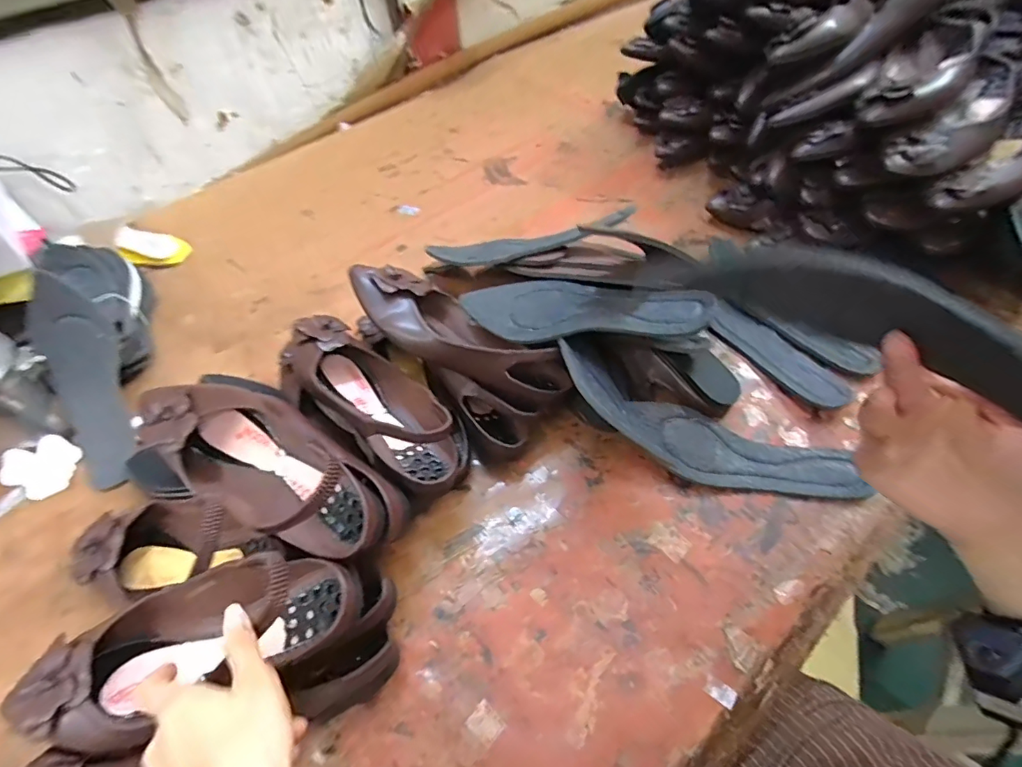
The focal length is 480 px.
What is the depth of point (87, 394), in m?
0.55
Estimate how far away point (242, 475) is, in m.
0.39
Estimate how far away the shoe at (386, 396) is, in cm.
51.6
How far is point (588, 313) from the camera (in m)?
0.49
